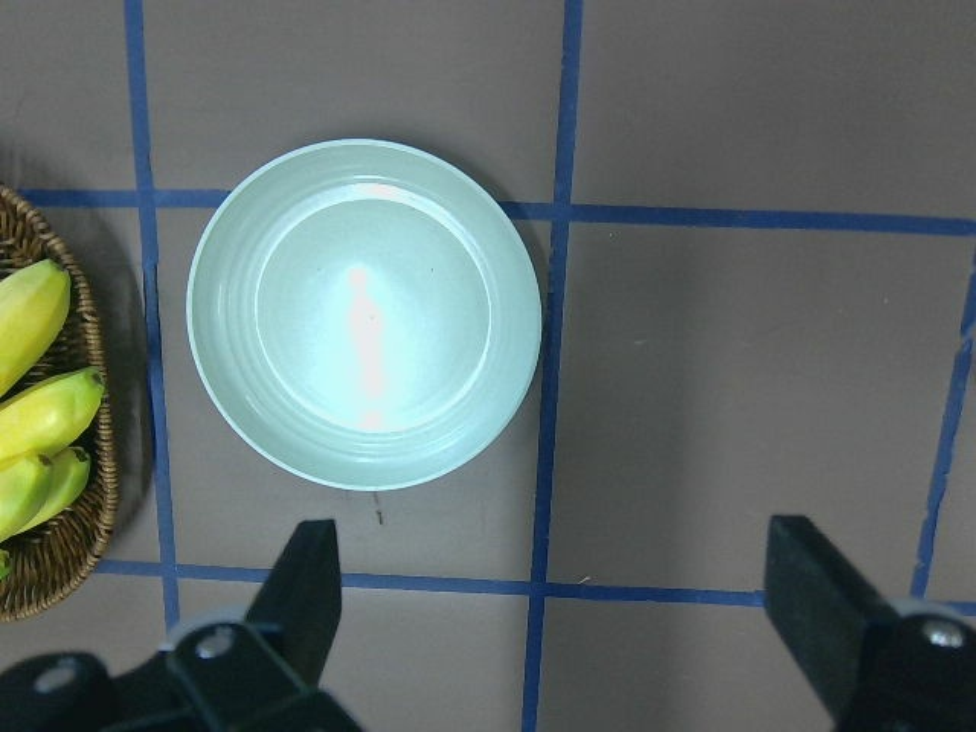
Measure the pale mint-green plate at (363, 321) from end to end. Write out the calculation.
True size ≈ 19.6 cm
Edge pixels: (188, 315), (539, 315)
Apparent size = 539 − 188 = 351 px
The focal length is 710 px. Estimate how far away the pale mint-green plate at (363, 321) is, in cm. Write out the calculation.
Distance from the camera = focal length × true size ÷ apparent size = 710 × 19.6 ÷ 351 = 39.6 cm
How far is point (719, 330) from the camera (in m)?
0.42
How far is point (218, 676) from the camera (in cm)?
9.3
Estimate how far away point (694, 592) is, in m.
0.45
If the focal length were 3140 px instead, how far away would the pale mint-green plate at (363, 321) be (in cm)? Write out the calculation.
Distance from the camera = focal length × true size ÷ apparent size = 3140 × 19.6 ÷ 351 = 175.3 cm
